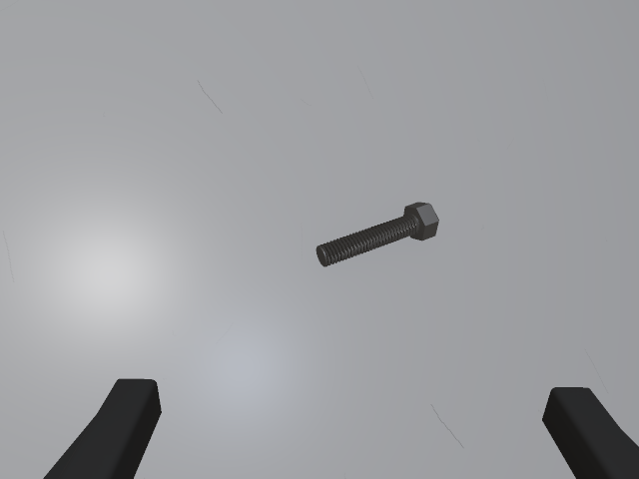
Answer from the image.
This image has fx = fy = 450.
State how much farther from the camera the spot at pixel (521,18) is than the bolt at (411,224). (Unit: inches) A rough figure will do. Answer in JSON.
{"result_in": 3}
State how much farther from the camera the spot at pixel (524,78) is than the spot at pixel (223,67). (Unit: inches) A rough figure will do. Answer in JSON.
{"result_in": 2}
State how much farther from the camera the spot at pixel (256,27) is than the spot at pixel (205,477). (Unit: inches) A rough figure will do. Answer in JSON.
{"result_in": 3}
